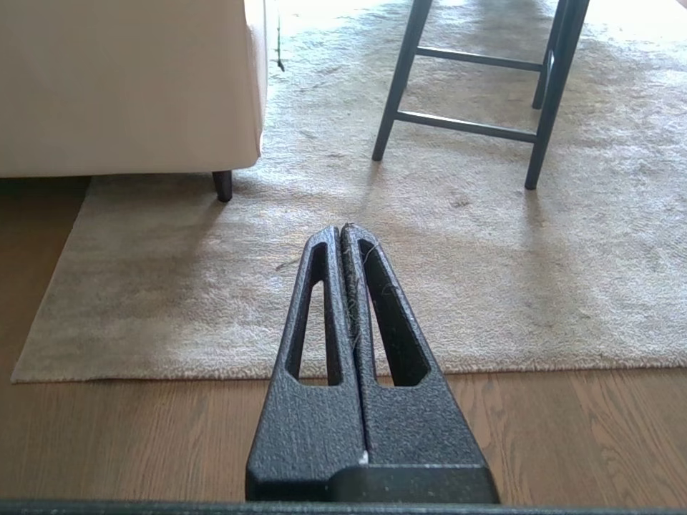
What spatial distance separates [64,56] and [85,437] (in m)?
0.613

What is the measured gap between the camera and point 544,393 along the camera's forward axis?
2.611 feet

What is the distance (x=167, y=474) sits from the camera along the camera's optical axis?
677mm

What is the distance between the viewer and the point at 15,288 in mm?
872

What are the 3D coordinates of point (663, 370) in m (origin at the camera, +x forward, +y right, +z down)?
(0.845, 0.548, 0.195)

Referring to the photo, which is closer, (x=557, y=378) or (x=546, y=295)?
(x=557, y=378)

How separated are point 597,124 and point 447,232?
61.9cm

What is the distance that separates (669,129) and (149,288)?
4.503ft

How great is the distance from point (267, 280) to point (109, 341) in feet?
1.024

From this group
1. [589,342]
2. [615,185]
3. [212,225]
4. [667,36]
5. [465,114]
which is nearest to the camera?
[589,342]

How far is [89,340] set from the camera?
798 millimetres

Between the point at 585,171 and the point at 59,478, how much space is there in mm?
1261

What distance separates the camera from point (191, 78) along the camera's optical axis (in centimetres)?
75.6

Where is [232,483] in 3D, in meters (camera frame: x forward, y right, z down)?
(0.671, -0.166, 0.336)

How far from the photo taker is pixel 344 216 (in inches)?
38.90

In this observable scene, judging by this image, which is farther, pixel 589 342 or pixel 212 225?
pixel 212 225

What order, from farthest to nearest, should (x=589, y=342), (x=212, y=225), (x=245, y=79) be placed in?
1. (x=212, y=225)
2. (x=589, y=342)
3. (x=245, y=79)

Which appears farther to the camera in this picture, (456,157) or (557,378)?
(456,157)

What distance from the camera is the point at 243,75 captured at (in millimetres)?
770

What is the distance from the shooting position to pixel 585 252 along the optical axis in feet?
3.279

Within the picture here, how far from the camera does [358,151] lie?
118.3 cm

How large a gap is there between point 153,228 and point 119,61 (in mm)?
370

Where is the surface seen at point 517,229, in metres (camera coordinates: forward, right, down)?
(1.032, 0.372, -0.059)
